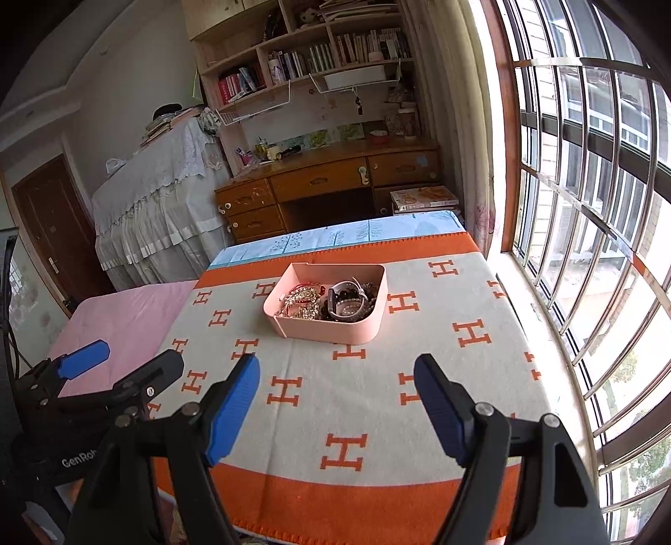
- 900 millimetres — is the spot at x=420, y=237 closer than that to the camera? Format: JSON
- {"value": true}
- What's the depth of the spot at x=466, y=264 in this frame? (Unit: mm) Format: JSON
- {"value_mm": 421}
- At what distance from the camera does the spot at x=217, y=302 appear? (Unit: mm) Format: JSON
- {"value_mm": 513}
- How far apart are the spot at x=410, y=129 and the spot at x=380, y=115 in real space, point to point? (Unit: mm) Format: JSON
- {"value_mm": 352}
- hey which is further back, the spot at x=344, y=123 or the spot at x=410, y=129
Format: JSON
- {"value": "spot at x=344, y=123"}
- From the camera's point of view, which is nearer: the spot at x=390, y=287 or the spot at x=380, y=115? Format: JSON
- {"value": "spot at x=390, y=287"}
